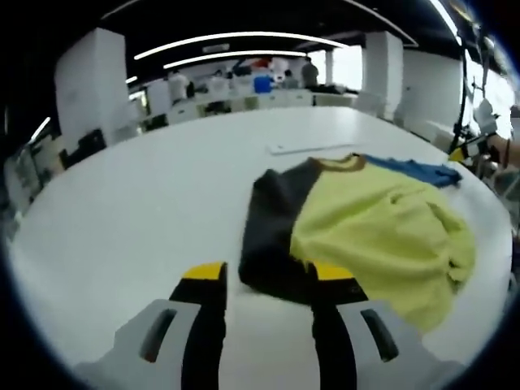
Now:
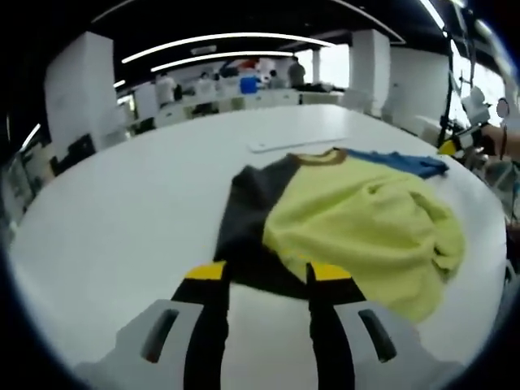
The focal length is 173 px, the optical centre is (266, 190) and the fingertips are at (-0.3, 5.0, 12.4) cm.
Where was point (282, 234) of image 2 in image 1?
[308, 243]
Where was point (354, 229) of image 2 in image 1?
[377, 239]
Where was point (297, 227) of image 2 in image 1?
[322, 235]
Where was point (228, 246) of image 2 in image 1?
[253, 254]
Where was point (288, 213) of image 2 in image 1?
[313, 221]
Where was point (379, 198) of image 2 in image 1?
[402, 209]
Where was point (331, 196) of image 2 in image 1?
[354, 204]
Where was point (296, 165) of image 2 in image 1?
[318, 170]
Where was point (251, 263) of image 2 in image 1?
[276, 272]
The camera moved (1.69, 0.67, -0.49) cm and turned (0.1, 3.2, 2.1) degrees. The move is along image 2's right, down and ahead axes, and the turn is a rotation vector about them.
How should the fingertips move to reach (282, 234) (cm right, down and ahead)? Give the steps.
In image 1: (308, 243)
Lens distortion: too large to triangulate
Depth: about 15.4 cm
Right of the camera = (x - centre x) * depth / focal length = (282 - 266) * 15.4 / 173 = 1.4 cm
Down from the camera = (y - centre y) * depth / focal length = (234 - 190) * 15.4 / 173 = 3.9 cm
Offset = (right, down, depth) - fingertips = (1.4, 3.9, 15.4) - (-0.3, 5.0, 12.4) = (1.7, -1.1, 3.0) cm
Between the fingers? no
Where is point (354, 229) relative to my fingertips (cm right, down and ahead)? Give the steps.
In image 1: (377, 239)
Lens distortion: too large to triangulate
Depth: about 14.4 cm
Right of the camera: about 8.3 cm
Down from the camera: about 3.6 cm
Offset = (right, down, depth) - fingertips = (8.3, 3.6, 14.4) - (-0.3, 5.0, 12.4) = (8.6, -1.4, 2.0) cm
Between the fingers? no
